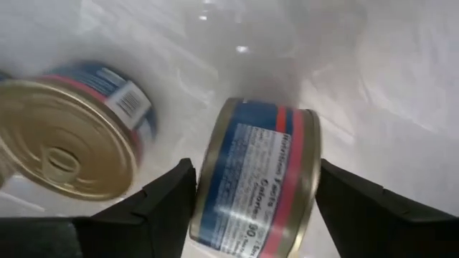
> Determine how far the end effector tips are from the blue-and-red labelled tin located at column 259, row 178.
0.7 in
